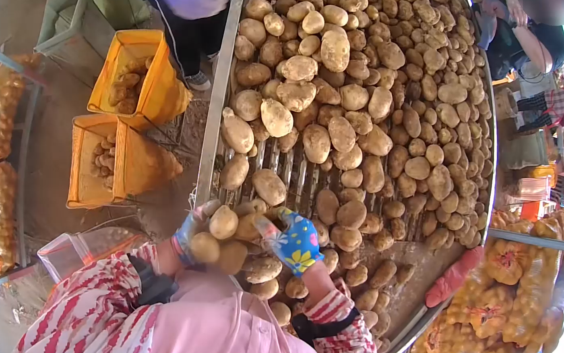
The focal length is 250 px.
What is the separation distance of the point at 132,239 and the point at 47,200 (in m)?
0.661

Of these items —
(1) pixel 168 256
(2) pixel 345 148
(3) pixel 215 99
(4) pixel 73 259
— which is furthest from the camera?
(4) pixel 73 259

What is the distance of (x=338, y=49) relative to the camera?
453 millimetres

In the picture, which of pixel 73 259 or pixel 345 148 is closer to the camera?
pixel 345 148

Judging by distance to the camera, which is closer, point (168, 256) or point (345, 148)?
point (168, 256)

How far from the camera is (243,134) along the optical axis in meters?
0.467

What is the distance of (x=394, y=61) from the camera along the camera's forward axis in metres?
0.526

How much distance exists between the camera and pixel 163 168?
3.374 feet

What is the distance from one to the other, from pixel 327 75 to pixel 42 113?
5.298 feet

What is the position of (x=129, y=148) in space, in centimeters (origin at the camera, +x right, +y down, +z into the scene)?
(-48.7, -8.9, 68.3)

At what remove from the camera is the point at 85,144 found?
0.678 metres

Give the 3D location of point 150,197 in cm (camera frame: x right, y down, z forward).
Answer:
(-66.1, 11.2, 112.4)

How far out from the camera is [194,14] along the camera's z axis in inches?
15.84

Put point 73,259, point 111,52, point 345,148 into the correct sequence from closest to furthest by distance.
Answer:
1. point 345,148
2. point 111,52
3. point 73,259

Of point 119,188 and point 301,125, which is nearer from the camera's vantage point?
point 301,125

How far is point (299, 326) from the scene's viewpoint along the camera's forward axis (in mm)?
382

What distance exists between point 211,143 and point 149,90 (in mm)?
395

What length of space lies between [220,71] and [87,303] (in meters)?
0.460

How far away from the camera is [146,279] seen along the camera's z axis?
32.7 centimetres

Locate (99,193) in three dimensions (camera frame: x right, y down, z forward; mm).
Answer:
(-737, 77, 808)

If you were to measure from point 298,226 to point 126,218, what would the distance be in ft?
3.550

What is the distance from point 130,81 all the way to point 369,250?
99.7 cm

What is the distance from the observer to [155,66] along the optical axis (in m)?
0.645
